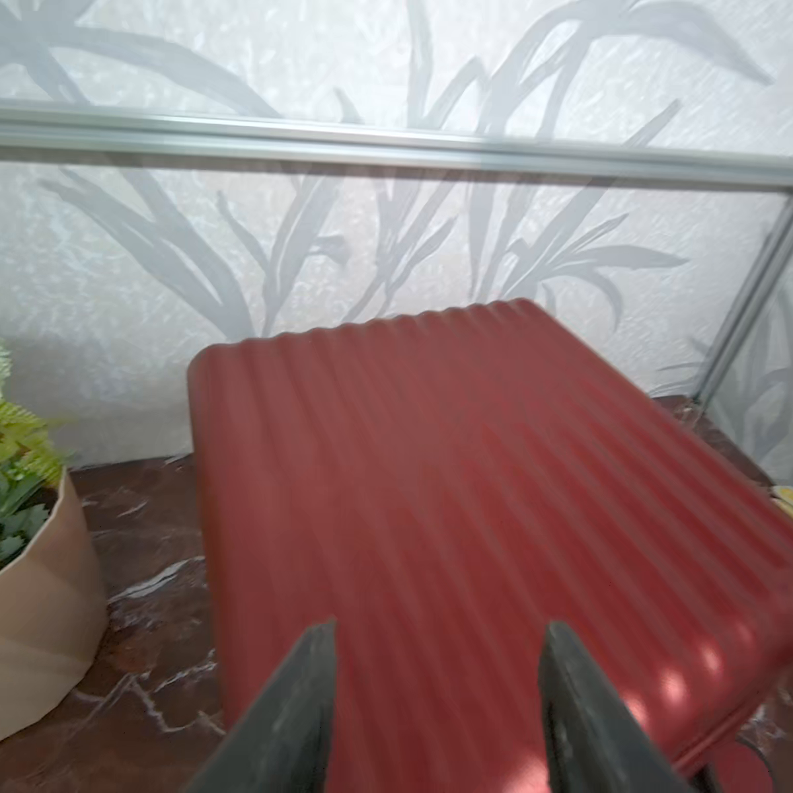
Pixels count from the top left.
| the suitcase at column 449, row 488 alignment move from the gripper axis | 0.9 cm to the right, 10.3 cm down |
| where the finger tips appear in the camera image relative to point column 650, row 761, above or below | above |
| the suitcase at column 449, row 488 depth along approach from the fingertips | 18.2 cm |
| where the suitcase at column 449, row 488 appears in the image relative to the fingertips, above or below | above |
